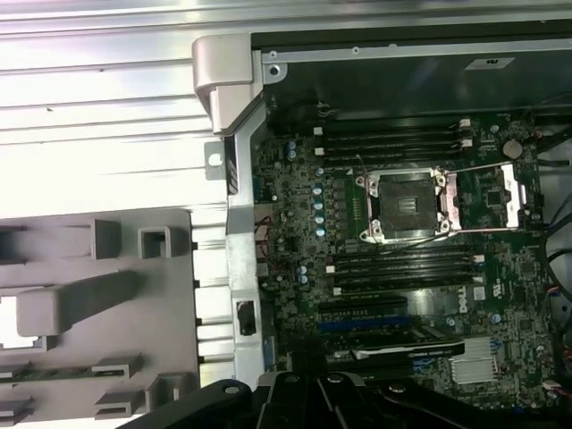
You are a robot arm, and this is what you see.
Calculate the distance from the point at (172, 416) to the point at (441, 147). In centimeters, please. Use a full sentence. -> The point at (172, 416) and the point at (441, 147) are 35 cm apart.
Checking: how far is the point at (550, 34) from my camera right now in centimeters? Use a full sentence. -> The camera is separated from the point at (550, 34) by 22 cm.
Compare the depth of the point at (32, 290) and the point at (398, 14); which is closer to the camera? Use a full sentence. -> Comparing how far the point at (32, 290) and the point at (398, 14) are from the camera, the nearer is the point at (32, 290).
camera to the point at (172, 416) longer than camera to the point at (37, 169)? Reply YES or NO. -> NO
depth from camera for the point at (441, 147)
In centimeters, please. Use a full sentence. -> The scene depth at the point at (441, 147) is 36 cm.
